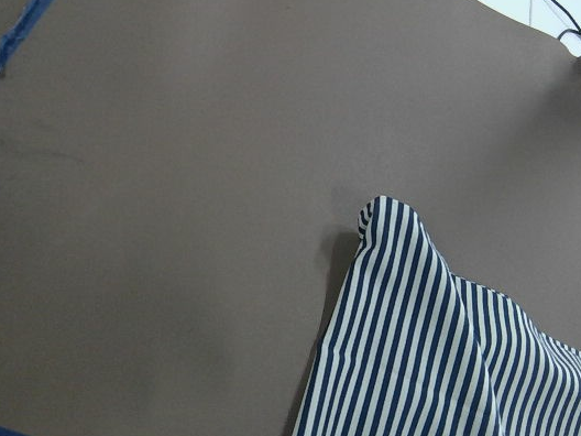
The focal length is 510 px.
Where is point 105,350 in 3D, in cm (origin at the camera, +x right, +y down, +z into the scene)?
(-7.8, 5.6, 21.3)

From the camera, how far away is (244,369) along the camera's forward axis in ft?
0.76

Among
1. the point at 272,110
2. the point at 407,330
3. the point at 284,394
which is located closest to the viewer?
the point at 284,394

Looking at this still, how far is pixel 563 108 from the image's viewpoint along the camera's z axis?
41.0 centimetres

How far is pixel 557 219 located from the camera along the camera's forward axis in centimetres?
35.6

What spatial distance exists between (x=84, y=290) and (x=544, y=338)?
0.26 meters

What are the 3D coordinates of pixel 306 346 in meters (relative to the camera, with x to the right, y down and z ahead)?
(0.008, 0.063, 0.249)

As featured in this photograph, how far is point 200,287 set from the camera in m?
0.24

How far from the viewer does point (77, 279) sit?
0.22 metres

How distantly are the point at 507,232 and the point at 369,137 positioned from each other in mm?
110

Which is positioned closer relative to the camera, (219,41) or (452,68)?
(219,41)

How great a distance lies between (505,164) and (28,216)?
29.9 centimetres

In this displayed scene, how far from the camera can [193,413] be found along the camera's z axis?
21.6cm

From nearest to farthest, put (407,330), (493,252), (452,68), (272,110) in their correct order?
(407,330) < (272,110) < (493,252) < (452,68)

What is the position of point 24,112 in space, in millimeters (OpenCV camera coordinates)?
(-126, -50, 242)

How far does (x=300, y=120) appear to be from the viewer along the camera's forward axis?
304 mm

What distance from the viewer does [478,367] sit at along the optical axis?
0.26 m

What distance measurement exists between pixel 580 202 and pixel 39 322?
0.36 meters

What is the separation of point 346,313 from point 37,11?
22.3cm

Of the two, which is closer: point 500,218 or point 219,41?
point 219,41

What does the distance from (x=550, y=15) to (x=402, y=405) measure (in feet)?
2.04

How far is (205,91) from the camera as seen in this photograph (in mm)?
286

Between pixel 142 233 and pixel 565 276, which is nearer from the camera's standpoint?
pixel 142 233
